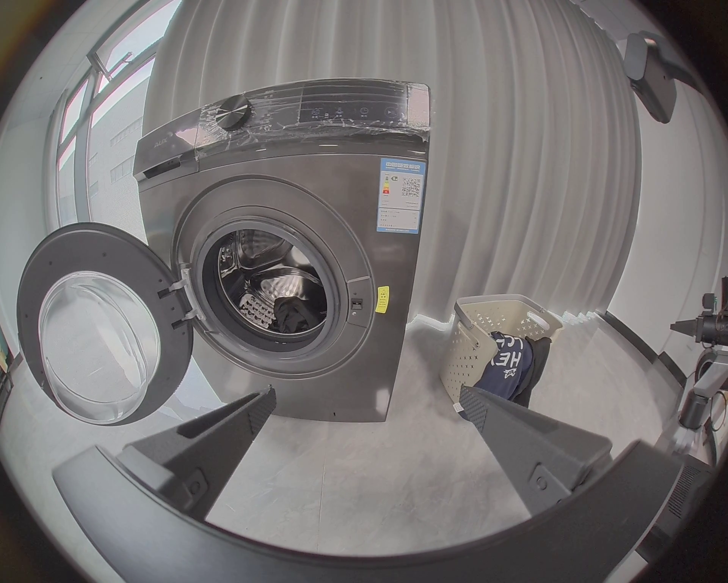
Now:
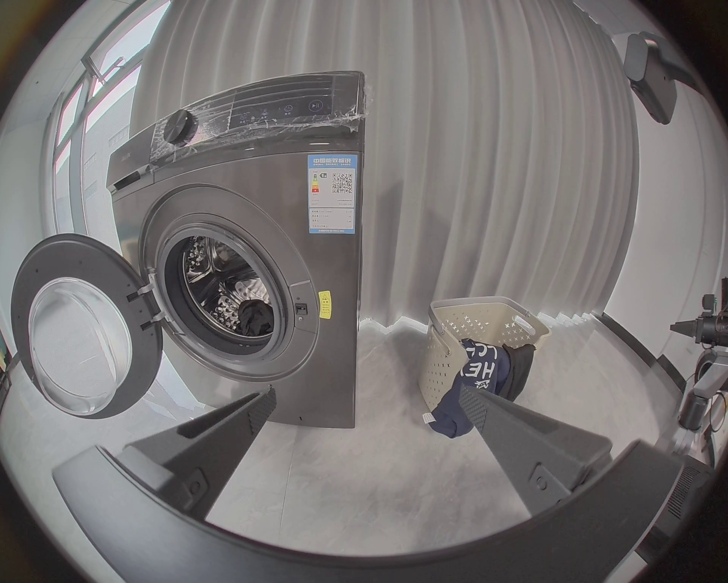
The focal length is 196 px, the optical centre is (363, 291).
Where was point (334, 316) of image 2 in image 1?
[389, 310]
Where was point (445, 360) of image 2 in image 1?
[473, 352]
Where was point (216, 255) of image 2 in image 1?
[242, 252]
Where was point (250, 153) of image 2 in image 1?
[322, 149]
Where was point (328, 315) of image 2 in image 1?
[383, 310]
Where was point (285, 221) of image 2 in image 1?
[353, 219]
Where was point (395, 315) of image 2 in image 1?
[413, 313]
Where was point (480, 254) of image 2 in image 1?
[494, 254]
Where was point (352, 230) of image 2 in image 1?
[415, 230]
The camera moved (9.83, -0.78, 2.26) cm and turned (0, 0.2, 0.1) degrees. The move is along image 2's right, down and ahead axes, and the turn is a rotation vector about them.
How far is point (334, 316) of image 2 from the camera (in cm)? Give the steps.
Same point in image 1: (389, 310)
Lens distortion: small
Corrected for the turn = (389, 310) rotated by (0, -0.2, -0.1) degrees = (388, 310)
Disparity in x = 388 − 334 = 54 px
Pixels from centre = 388 − 363 = 25 px
Depth = (focal length × move right − pixels from centre × move ahead) ÷ disparity = (196 × 9.83 − 25 × 2.26) ÷ 54 = (1926.68 − 56.5) ÷ 54 = 1870.18 ÷ 54 = 34.6 cm
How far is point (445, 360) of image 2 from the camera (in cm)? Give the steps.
Same point in image 1: (473, 352)
Lens distortion: too large to triangulate
Depth by eye ≈ 50.9 cm
